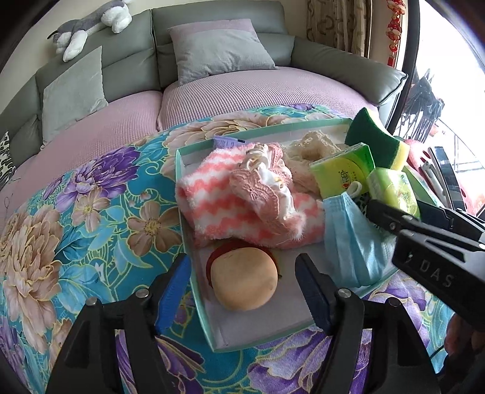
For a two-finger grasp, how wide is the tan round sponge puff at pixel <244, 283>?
2.0 in
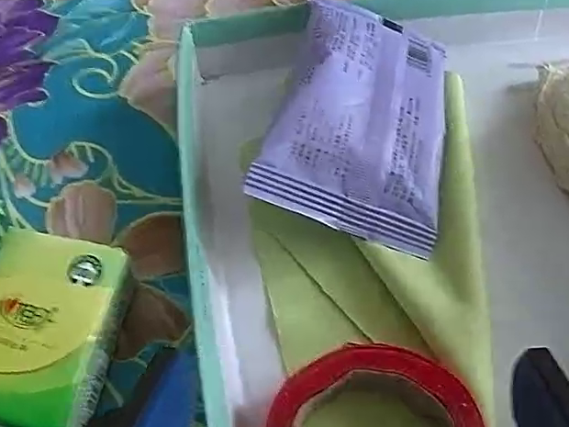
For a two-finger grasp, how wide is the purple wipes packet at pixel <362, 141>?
2.2 in
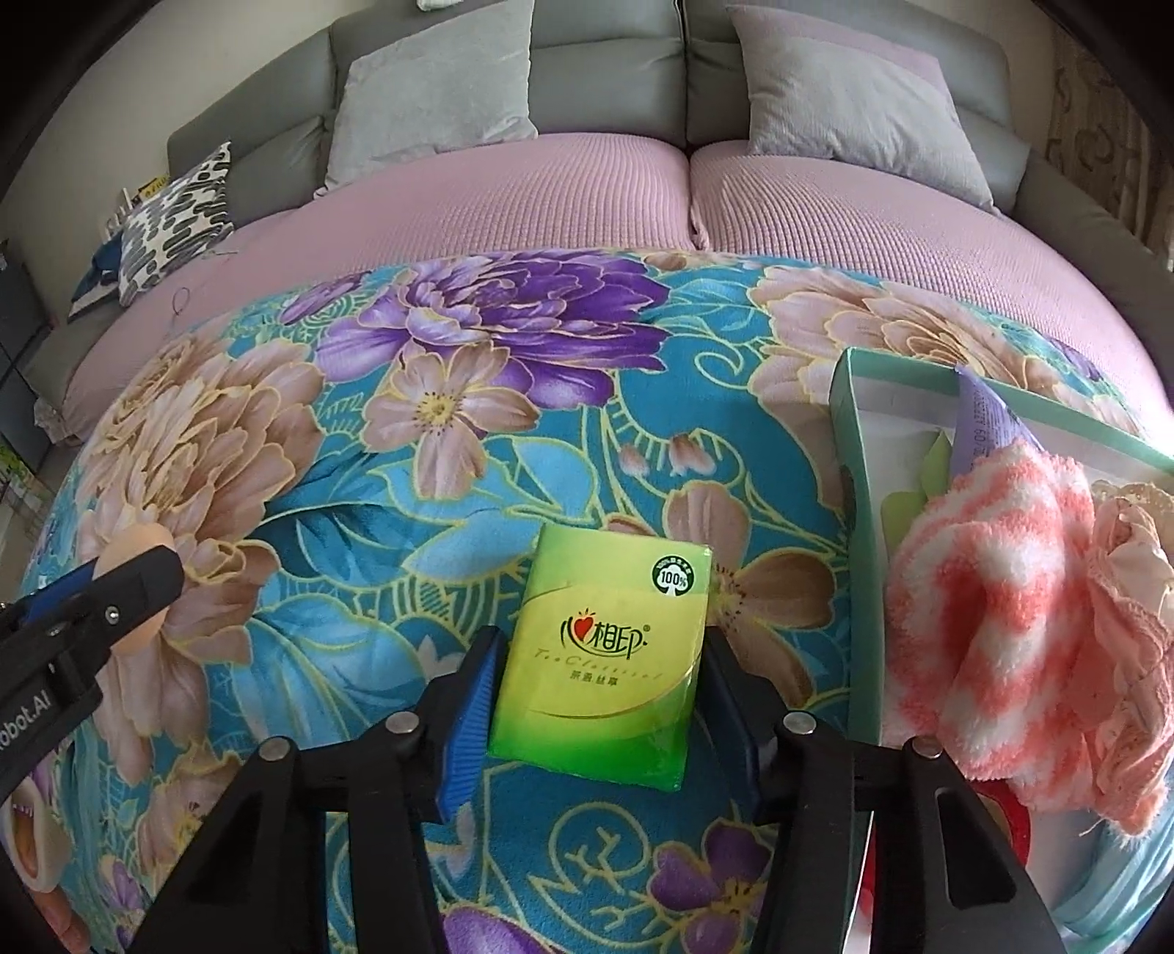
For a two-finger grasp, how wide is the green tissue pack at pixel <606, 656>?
1.8 in
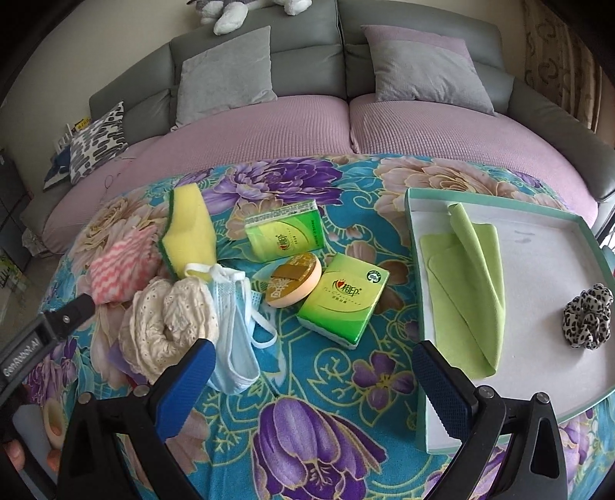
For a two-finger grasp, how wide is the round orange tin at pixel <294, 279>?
2.0 in
